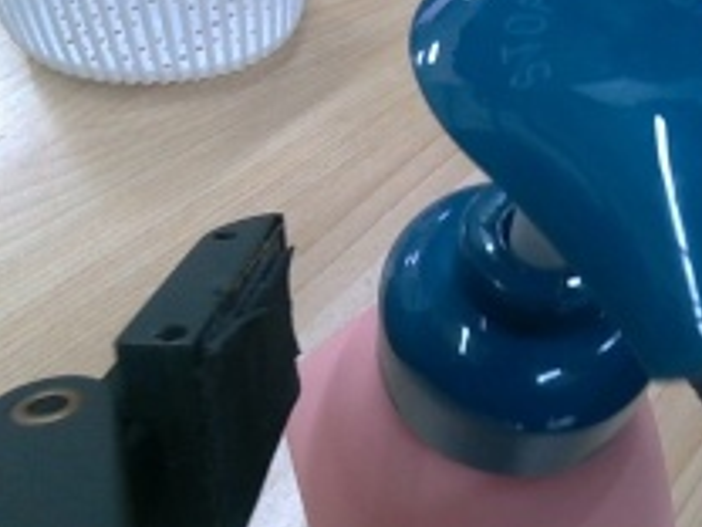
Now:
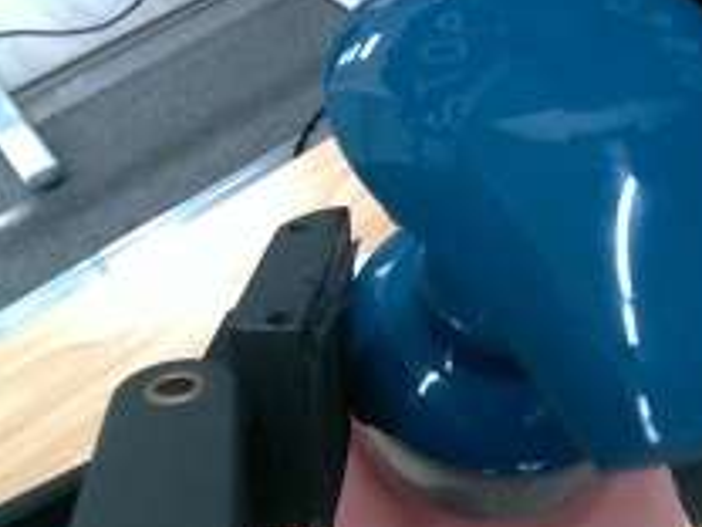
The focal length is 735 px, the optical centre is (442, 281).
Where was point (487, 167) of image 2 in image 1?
moved
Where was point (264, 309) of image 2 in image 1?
on the gripper
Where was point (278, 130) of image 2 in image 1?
hidden
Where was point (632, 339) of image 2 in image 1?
moved
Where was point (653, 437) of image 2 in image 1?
on the gripper
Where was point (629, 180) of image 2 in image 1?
moved
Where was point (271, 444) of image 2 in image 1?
on the gripper
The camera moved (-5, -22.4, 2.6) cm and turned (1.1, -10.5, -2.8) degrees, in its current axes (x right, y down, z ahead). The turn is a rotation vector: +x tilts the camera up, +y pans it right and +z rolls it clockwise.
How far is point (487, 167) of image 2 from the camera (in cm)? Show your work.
In image 1: it moved, so can't triangulate
Estimated depth ≈ 6.3 cm
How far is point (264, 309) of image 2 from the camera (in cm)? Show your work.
In image 1: it moves with the camera, so can't triangulate
Estimated depth ≈ 8.5 cm
